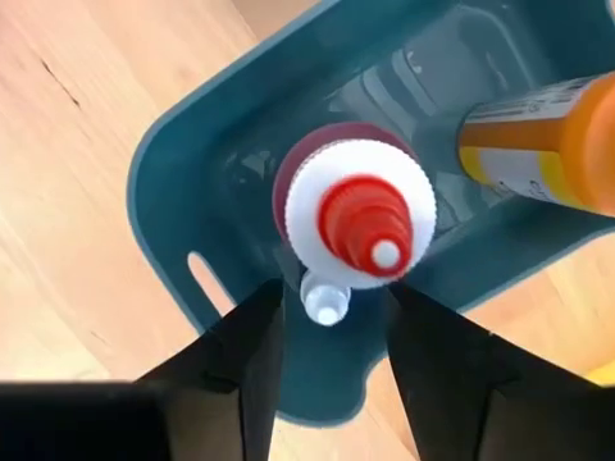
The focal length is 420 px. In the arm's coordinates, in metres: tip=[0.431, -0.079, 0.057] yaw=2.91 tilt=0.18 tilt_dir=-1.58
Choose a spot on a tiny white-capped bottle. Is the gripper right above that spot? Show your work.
Tiny white-capped bottle: pixel (324, 304)
Where the gripper would land: (331, 242)
Gap right in the picture ≈ -0.003 m
Gap up in the picture ≈ -0.009 m
Picture right, in the arm's axes = (cos(yaw), sin(yaw)) = (cos(2.91), sin(2.91)) = (-0.973, 0.230)
Picture up, in the arm's axes = (-sin(yaw), cos(yaw)) = (-0.230, -0.973)
Move = gap right · picture right + gap up · picture up = -0.003 · (-0.973, 0.230) + (-0.009) · (-0.230, -0.973) = (0.005, 0.008) m
Target = tip + move = (0.431, -0.079) + (0.005, 0.008) = (0.436, -0.071) m
Length of the move = √(0.005² + 0.008²) = 0.009 m
Lined up (within 0.02 m)? 0.009 < 0.02, so yes
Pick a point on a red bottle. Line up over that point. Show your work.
Red bottle: pixel (359, 210)
Where the gripper would land: (331, 242)
Gap right in the picture ≈ 0.000 m
Gap up in the picture ≈ 0.030 m
Picture right, in the arm's axes = (cos(yaw), sin(yaw)) = (cos(2.91), sin(2.91)) = (-0.973, 0.230)
Picture up, in the arm's axes = (-sin(yaw), cos(yaw)) = (-0.230, -0.973)
Move = gap right · picture right + gap up · picture up = 0.000 · (-0.973, 0.230) + 0.030 · (-0.230, -0.973) = (-0.007, -0.029) m
Target = tip + move = (0.431, -0.079) + (-0.007, -0.029) = (0.424, -0.108) m
Length of the move = √((-0.007)² + (-0.029)²) = 0.030 m
Lined up before moving (within 0.02 m)? 0.030 ≥ 0.02, so no
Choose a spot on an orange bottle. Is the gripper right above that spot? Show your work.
Orange bottle: pixel (584, 141)
Where the gripper would land: (331, 242)
Gap right in the picture ≈ 0.054 m
Gap up in the picture ≈ 0.041 m
Picture right, in the arm's axes = (cos(yaw), sin(yaw)) = (cos(2.91), sin(2.91)) = (-0.973, 0.230)
Picture up, in the arm's axes = (-sin(yaw), cos(yaw)) = (-0.230, -0.973)
Move = gap right · picture right + gap up · picture up = 0.054 · (-0.973, 0.230) + 0.041 · (-0.230, -0.973) = (-0.062, -0.027) m
Target = tip + move = (0.431, -0.079) + (-0.062, -0.027) = (0.369, -0.106) m
Length of the move = √((-0.062)² + (-0.027)²) = 0.068 m
Lined up (within 0.02 m)? 0.068 ≥ 0.02, so no
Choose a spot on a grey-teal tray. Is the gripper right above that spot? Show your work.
Grey-teal tray: pixel (199, 167)
Where the gripper would land: (331, 242)
Gap right in the picture ≈ -0.049 m
Gap up in the picture ≈ 0.033 m
Picture right, in the arm's axes = (cos(yaw), sin(yaw)) = (cos(2.91), sin(2.91)) = (-0.973, 0.230)
Picture up, in the arm's axes = (-sin(yaw), cos(yaw)) = (-0.230, -0.973)
Move = gap right · picture right + gap up · picture up = -0.049 · (-0.973, 0.230) + 0.033 · (-0.230, -0.973) = (0.040, -0.043) m
Target = tip + move = (0.431, -0.079) + (0.040, -0.043) = (0.471, -0.122) m
Length of the move = √(0.040² + (-0.043)²) = 0.059 m
Lined up (within 0.02 m)? 0.059 ≥ 0.02, so no
